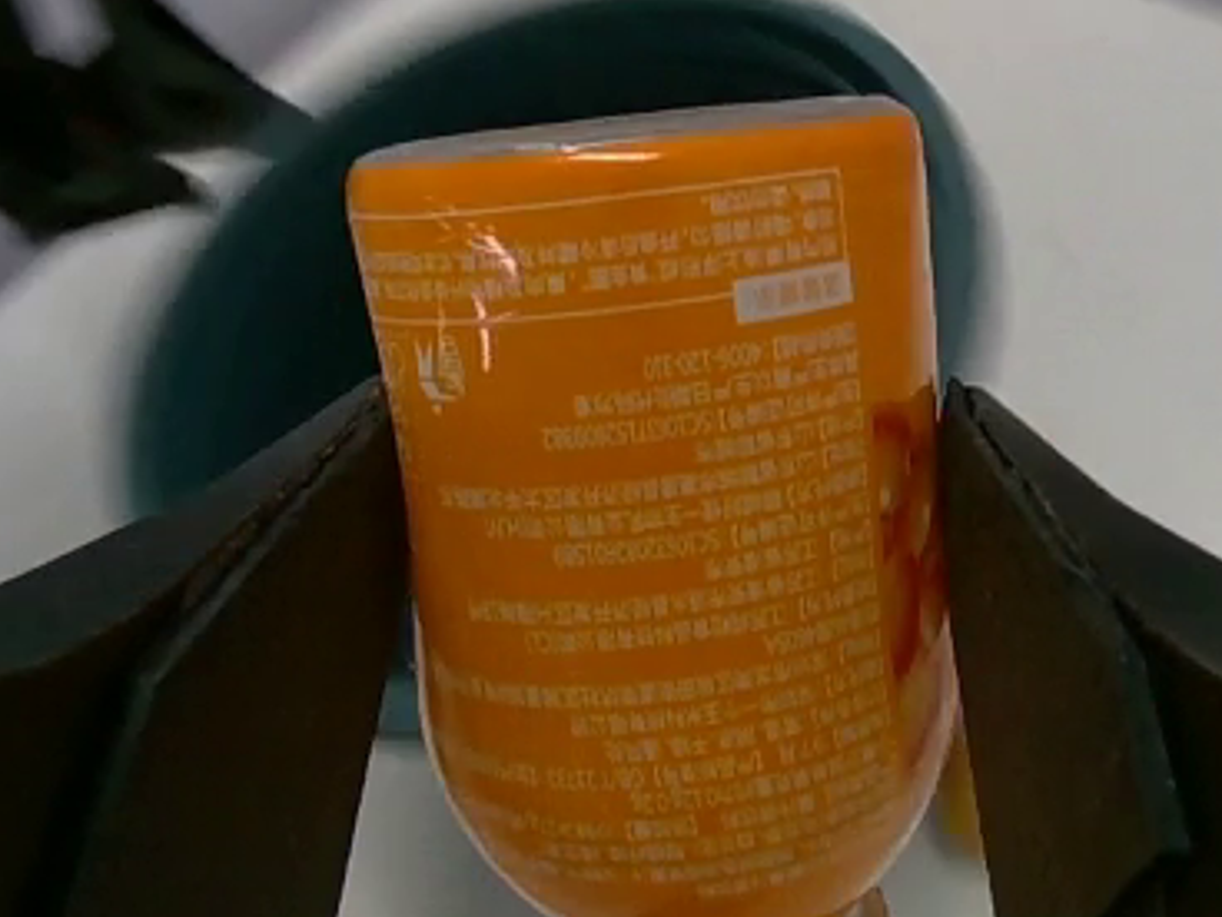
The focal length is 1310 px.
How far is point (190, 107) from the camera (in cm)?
51.0
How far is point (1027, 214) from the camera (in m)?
0.602
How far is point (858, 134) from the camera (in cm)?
13.0
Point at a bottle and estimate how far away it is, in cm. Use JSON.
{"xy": [659, 323], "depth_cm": 12.1}
